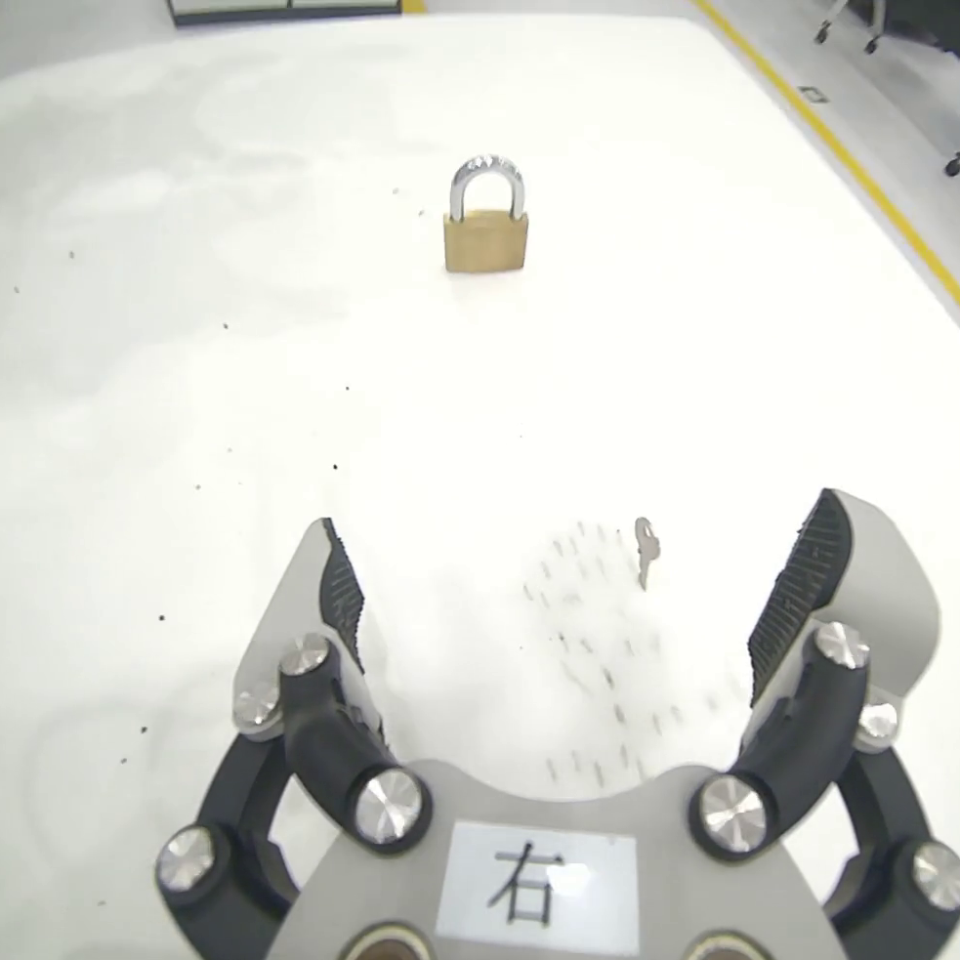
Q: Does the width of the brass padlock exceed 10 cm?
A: nope
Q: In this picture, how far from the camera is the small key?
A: Close to 21.9 cm.
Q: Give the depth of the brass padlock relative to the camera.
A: 24.1 cm or so.
